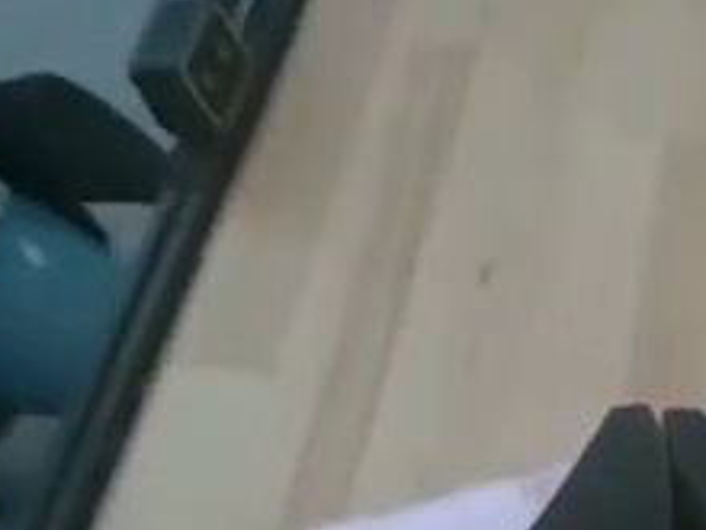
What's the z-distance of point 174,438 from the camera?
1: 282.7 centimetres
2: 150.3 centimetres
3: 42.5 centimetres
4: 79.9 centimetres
3
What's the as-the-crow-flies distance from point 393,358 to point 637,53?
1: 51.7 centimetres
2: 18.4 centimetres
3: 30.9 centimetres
2
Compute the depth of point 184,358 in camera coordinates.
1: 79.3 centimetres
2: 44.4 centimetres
2
